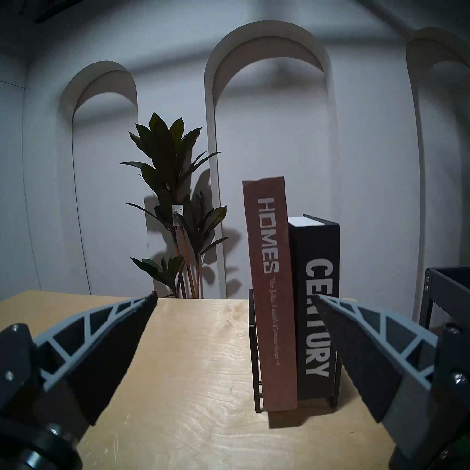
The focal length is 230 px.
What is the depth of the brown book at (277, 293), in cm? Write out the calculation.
Real size ≈ 4.0 cm
Edges: (253, 296), (292, 292)
Apparent size = √((292 − 253)² + (296 − 292)²) = 39 px
Depth = focal length × real size ÷ apparent size = 230 × 4.0 ÷ 39 = 23.6 cm
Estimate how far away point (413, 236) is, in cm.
130.8
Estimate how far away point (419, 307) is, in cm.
152.8
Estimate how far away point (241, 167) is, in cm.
161.8
